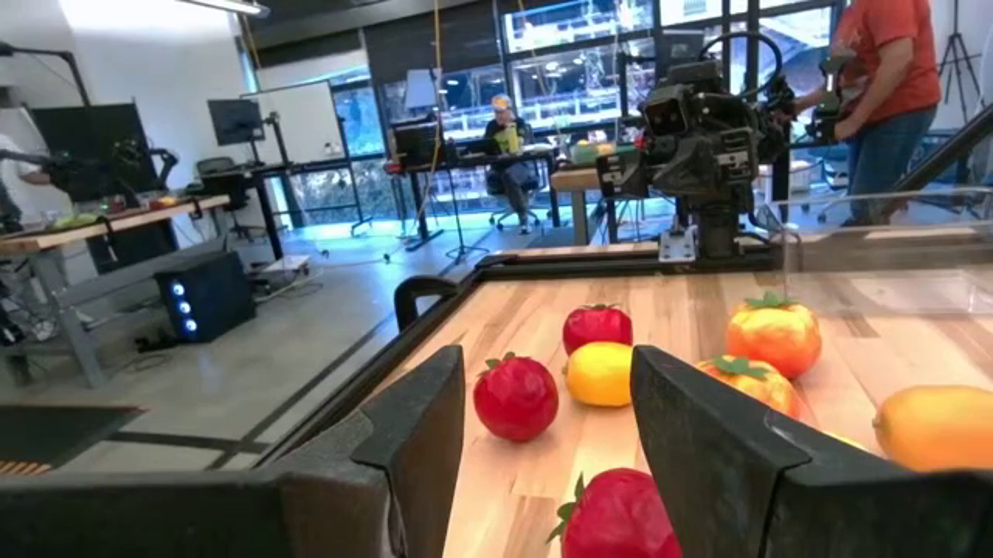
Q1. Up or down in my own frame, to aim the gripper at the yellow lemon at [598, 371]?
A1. down

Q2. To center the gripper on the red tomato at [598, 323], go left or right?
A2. right

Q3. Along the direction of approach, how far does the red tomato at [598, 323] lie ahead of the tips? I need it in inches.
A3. 14.1

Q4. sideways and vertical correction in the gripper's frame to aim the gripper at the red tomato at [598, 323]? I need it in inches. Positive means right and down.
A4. 3.3, 5.9

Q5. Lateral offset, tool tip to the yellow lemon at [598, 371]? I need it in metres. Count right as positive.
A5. 0.070

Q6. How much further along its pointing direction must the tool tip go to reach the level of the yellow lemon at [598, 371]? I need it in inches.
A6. 11.0

